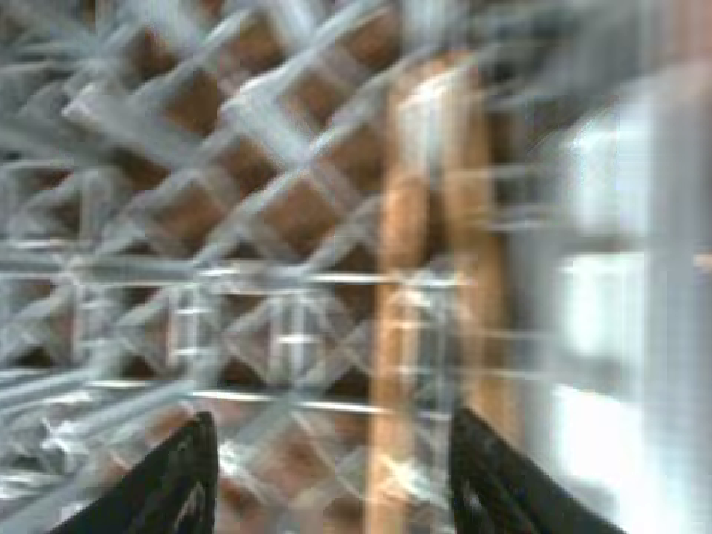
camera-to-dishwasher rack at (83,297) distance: 0.236 m
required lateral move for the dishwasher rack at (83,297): left
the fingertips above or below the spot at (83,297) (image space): below
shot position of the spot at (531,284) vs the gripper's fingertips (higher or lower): higher
